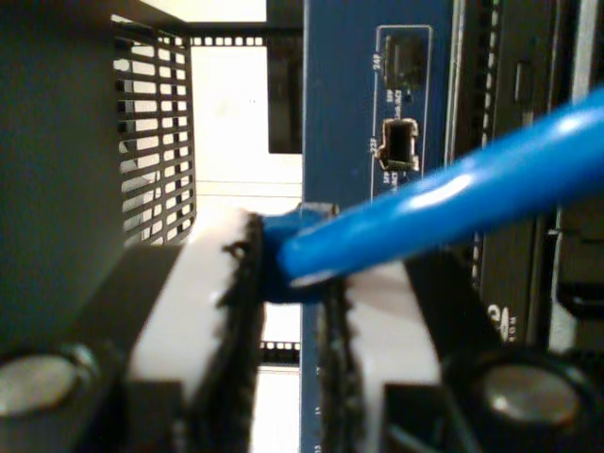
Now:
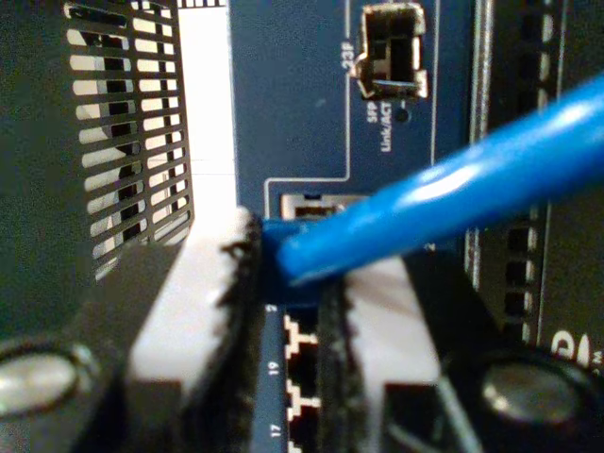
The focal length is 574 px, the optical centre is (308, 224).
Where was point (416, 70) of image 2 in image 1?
[412, 155]
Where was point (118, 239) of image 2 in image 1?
hidden
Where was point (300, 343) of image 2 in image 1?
hidden
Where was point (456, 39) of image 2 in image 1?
[435, 139]
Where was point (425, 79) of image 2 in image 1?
[417, 161]
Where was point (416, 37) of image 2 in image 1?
[412, 137]
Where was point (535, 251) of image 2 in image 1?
[477, 260]
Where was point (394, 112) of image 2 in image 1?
[399, 178]
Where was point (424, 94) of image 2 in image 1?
[416, 169]
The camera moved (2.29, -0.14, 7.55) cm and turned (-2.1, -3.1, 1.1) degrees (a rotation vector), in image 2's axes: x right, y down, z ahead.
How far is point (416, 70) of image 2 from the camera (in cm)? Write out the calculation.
Same point in image 1: (412, 155)
Lens distortion: small
Without the rotation = (412, 155) rotated by (2.1, 3.1, -1.1) degrees = (443, 130)
Shift in y = 130 − 70 = 60 px
Pixels from centre = 130 − 224 = -94 px
Depth = (focal length × move down − pixels from centre × move ahead) ÷ shift = (574 × (-0.14) − (-94) × 7.55) ÷ 60 = (-80.36 − (-709.7)) ÷ 60 = 629.34 ÷ 60 = 10.5 cm
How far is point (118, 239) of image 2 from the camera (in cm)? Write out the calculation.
Same point in image 1: hidden, so can't triangulate
Estimated depth ≈ 39.4 cm
